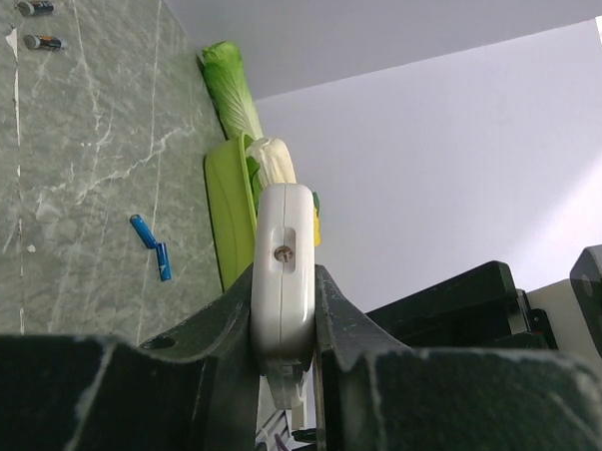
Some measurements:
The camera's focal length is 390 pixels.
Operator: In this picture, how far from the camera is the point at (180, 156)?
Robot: Depth: 23 in.
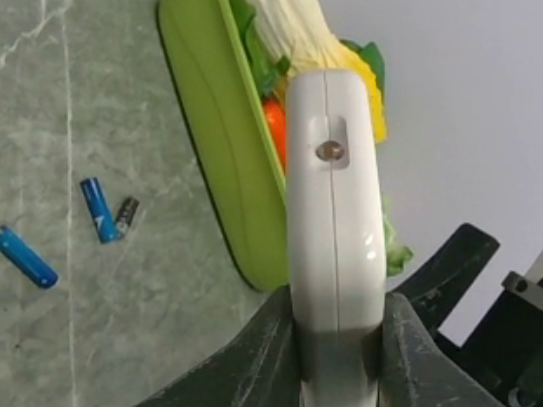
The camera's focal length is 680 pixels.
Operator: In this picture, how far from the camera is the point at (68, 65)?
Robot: Depth: 20 in.
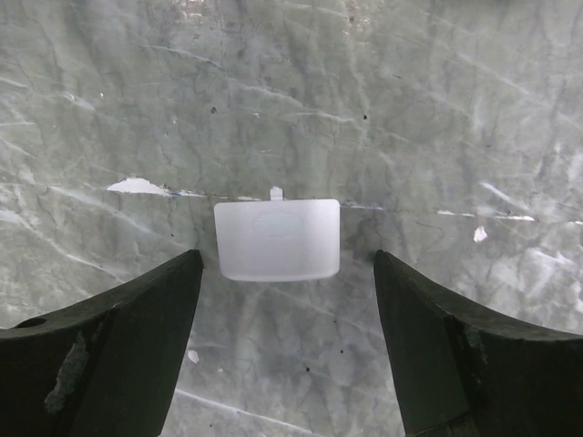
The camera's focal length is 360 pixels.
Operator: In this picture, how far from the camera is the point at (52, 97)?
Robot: Depth: 5 in.
